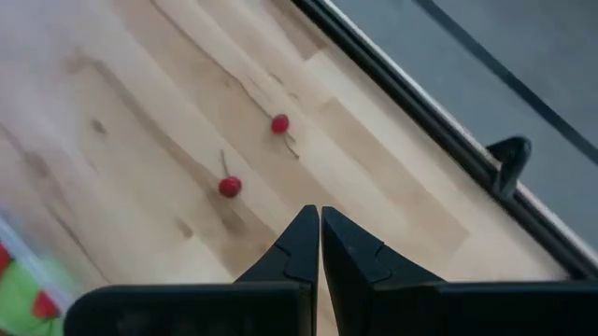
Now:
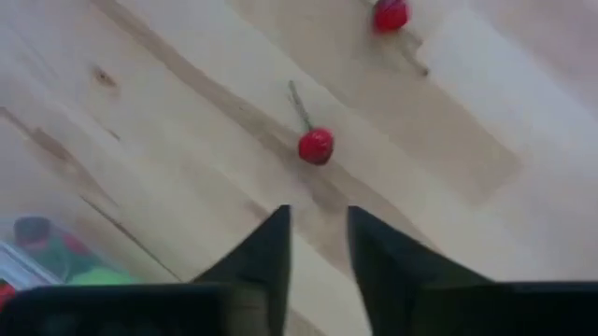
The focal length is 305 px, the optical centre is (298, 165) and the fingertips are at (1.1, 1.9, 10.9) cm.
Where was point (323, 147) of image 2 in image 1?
[234, 187]
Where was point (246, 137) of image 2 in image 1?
[186, 178]
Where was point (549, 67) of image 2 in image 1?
[359, 165]
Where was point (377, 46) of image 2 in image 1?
[272, 139]
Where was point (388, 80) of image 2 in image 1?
[276, 158]
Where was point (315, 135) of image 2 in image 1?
[230, 180]
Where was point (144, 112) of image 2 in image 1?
[120, 152]
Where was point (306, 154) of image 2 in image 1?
[223, 190]
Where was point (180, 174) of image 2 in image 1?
[133, 196]
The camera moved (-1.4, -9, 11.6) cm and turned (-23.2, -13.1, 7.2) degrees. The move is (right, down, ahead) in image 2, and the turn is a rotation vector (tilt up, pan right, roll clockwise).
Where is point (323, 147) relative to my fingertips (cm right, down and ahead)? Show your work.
In image 1: (234, 187)
Lens distortion: small
Without the rotation = (234, 187) rotated by (23.2, 13.1, -7.2) degrees = (299, 64)
Parallax in y = 64 - 147 = -83 px
Pixels from centre = 64 - 165 = -101 px
Depth = (focal length · move down - pixels from centre · move ahead) / parallax = (305 · (-9) - (-101) · 11.6) / (-83) = (-2745 - (-1171.6)) / (-83) = -1573.4 / (-83) = 19.0 cm
Right of the camera = (x - centre x) · depth / focal length = (323 - 298) · 19.0 / 305 = 1.6 cm
Down from the camera = (y - centre y) · depth / focal length = (147 - 165) · 19.0 / 305 = -1.1 cm
From the fingertips = (right, down, depth) - fingertips = (1.6, -1.1, 19.0) - (1.1, 1.9, 10.9) = (0.5, -3.0, 8.1) cm
Between the fingers? no
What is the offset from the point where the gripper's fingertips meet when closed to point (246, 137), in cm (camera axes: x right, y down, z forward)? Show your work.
In image 1: (186, 178)
Lens distortion: small
Without the rotation = (186, 178) rotated by (23.2, 13.1, -7.2) degrees = (251, 62)
Parallax in y = 62 - 137 = -75 px
Pixels from centre = 62 - 165 = -103 px
Depth = (focal length · move down - pixels from centre · move ahead) / parallax = (305 · (-9) - (-103) · 11.6) / (-75) = (-2745 - (-1194.8)) / (-75) = -1550.2 / (-75) = 20.7 cm
Right of the camera = (x - centre x) · depth / focal length = (246 - 298) · 20.7 / 305 = -3.5 cm
Down from the camera = (y - centre y) · depth / focal length = (137 - 165) · 20.7 / 305 = -1.9 cm
From the fingertips = (right, down, depth) - fingertips = (-3.5, -1.9, 20.7) - (1.1, 1.9, 10.9) = (-4.6, -3.8, 9.8) cm
Between the fingers? no
